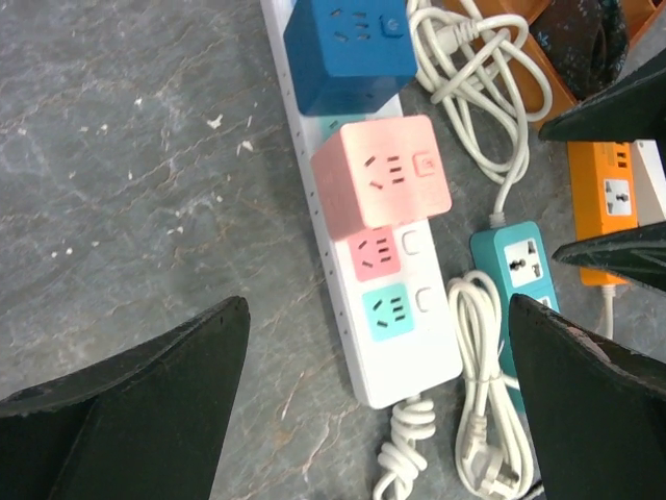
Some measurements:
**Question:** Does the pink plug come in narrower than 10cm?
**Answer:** Yes.

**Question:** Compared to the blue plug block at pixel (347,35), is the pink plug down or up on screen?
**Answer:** Down.

